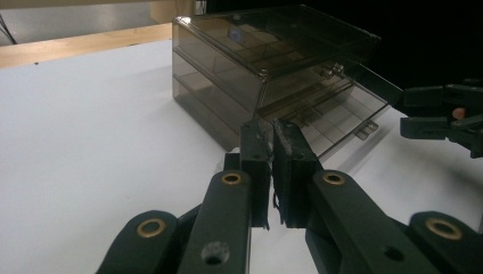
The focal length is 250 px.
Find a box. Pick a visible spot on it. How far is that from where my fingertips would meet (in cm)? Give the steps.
Where the fingertips would meet: at (263, 141), depth ~ 11.2 cm
Box: at (305, 61), depth ~ 23.4 cm
Ahead = object depth - fingertip depth = 23.4 - 11.2 = 12.2 cm
Right of the fingertips ~ 5.1 cm
Down from the fingertips ~ -7.4 cm
Total distance = sqrt(ahead**2 + right**2 + down**2) = sqrt(12.2**2 + 5.1**2 + (-7.4)**2) = 15.2 cm
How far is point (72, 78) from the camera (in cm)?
31.0
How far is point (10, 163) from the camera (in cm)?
21.5
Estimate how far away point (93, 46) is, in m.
0.39
